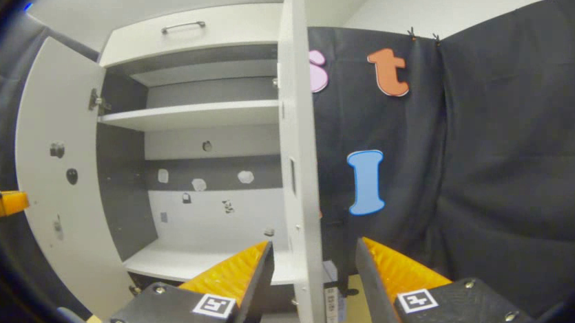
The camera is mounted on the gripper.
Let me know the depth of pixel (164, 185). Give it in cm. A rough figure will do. 59
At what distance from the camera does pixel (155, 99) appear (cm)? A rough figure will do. 56
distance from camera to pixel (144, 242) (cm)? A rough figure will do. 52
